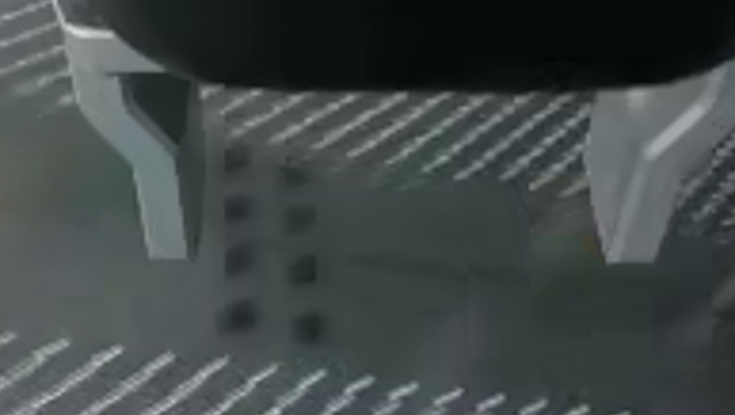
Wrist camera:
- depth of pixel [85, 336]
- Approximately 0.425 m
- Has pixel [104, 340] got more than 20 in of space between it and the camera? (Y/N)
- N
